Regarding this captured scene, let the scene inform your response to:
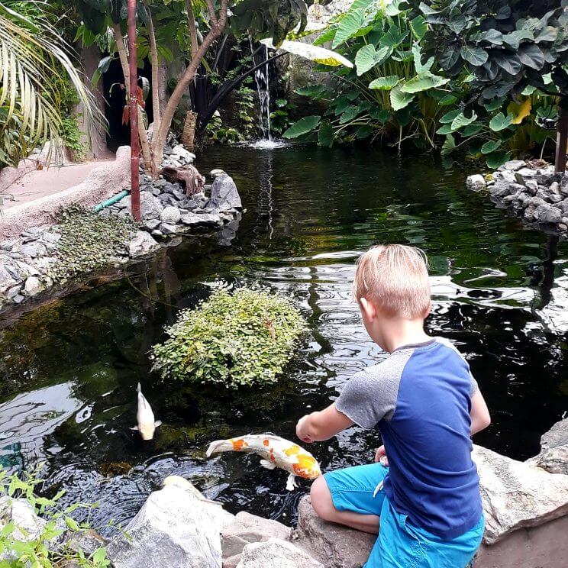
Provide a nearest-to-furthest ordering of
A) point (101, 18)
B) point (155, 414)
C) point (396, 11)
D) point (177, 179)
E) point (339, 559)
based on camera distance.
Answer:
point (339, 559) < point (155, 414) < point (101, 18) < point (177, 179) < point (396, 11)

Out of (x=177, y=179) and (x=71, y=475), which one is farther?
(x=177, y=179)

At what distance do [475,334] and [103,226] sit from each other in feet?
15.5

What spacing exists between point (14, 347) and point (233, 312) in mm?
1914

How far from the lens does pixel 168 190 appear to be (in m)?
8.87

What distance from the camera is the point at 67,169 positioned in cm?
958

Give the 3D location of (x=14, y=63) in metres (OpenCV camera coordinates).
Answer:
(-1.89, -1.54, 4.03)

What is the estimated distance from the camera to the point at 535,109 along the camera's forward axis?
9.26 metres

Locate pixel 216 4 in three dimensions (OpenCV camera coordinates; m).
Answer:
(-1.04, -4.31, 8.86)

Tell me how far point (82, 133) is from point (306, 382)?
772cm

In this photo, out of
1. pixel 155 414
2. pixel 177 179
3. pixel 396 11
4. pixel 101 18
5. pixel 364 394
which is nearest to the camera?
pixel 364 394

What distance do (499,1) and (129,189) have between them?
6171mm

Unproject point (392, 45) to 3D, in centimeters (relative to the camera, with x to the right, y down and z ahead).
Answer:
(249, -549, 1325)

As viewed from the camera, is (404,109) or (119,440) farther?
(404,109)

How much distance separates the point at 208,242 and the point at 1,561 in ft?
19.8

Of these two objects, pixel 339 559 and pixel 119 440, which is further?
pixel 119 440

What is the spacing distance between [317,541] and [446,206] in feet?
25.0

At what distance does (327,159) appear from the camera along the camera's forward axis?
13594 mm

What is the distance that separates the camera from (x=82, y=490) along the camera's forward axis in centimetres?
311

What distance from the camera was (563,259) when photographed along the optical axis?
21.0ft

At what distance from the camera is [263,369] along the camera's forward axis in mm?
4059

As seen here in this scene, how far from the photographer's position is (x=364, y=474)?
2.02m

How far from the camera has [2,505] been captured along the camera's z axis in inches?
88.4
